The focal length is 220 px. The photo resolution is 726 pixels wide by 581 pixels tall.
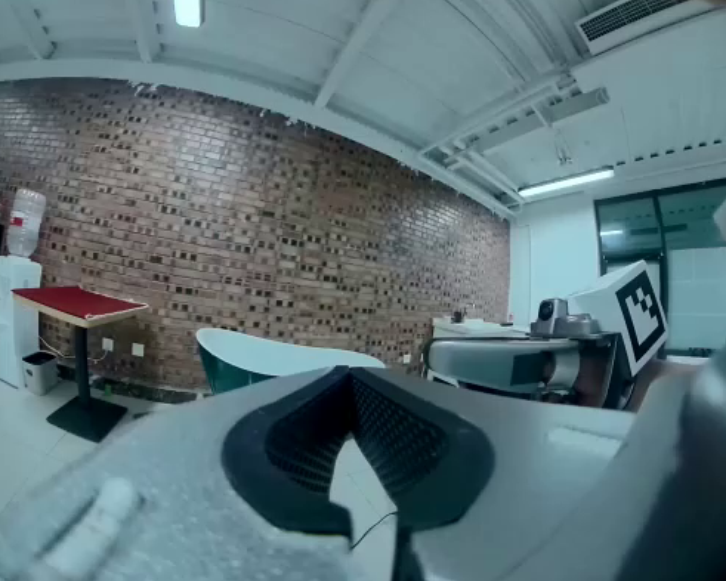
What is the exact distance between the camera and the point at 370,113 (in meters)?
1.89

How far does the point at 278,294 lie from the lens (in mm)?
1632

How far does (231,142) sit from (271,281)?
45.27 inches

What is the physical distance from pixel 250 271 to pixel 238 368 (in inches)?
32.63

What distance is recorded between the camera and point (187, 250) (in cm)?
127.5

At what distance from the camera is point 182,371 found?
4.308ft

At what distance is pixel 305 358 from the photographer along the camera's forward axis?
1.66m

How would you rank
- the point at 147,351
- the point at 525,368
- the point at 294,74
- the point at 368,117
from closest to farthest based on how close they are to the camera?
1. the point at 525,368
2. the point at 147,351
3. the point at 294,74
4. the point at 368,117

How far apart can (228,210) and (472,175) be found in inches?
119.39

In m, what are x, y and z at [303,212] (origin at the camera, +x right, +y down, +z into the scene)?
(-0.473, -0.626, 1.678)

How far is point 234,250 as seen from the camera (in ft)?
4.73

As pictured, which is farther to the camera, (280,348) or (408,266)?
(408,266)

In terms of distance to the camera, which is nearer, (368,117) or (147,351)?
(147,351)

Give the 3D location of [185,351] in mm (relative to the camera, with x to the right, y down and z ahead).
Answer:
(-1245, 470, 1319)

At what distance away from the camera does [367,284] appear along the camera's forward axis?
201.7 centimetres

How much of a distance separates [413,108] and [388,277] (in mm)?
1729

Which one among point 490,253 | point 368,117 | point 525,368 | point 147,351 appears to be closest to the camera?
point 525,368

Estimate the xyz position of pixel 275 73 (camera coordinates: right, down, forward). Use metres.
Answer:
(-0.777, -1.975, 1.389)

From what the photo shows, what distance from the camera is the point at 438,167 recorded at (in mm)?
2274

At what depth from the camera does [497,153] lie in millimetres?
2237

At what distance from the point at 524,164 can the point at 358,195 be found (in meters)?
2.36

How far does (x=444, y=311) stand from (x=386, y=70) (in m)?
2.50

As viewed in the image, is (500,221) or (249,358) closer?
(249,358)
